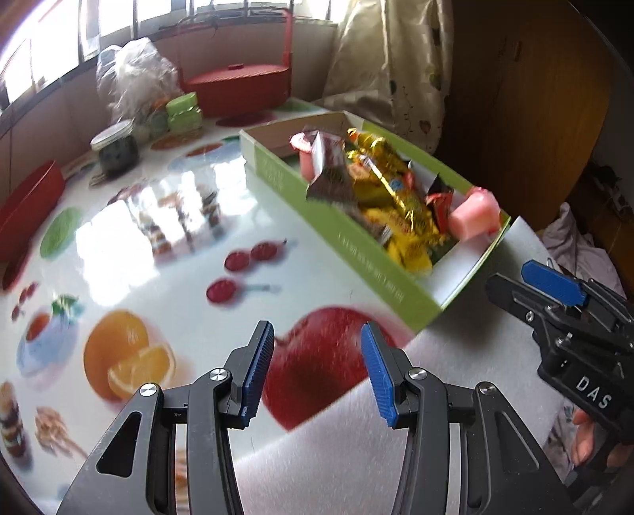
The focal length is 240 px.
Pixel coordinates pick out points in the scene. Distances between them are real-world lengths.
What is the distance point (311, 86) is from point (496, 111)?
64.2 cm

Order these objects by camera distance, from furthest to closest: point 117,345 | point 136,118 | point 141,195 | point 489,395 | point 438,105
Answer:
point 438,105 → point 136,118 → point 141,195 → point 117,345 → point 489,395

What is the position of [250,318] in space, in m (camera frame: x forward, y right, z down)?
(0.141, -0.039, 0.032)

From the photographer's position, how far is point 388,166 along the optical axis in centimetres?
20.0

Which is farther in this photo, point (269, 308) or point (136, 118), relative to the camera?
point (136, 118)

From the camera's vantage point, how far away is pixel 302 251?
17.4cm

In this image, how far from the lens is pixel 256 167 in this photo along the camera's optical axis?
23.1 cm

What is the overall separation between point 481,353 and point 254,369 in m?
0.141

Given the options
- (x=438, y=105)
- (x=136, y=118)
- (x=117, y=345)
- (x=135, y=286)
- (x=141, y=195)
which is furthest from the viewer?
(x=438, y=105)

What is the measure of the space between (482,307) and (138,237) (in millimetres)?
285

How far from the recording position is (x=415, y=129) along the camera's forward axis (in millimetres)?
555

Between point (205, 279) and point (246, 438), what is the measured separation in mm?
105

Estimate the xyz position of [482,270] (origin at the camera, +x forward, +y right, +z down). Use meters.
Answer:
(0.168, 0.139, 0.003)

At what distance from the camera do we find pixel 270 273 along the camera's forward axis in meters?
0.161

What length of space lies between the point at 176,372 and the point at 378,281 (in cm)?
13.5

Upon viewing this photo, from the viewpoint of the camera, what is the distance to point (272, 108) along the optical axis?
382 mm

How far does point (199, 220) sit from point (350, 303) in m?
0.140

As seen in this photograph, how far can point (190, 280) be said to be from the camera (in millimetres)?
153

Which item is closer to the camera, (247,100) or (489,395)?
(489,395)

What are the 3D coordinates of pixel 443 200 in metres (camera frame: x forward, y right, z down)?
(0.183, 0.110, -0.056)

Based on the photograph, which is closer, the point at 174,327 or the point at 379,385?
the point at 379,385

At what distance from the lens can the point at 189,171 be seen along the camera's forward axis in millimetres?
235

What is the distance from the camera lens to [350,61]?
0.532 m
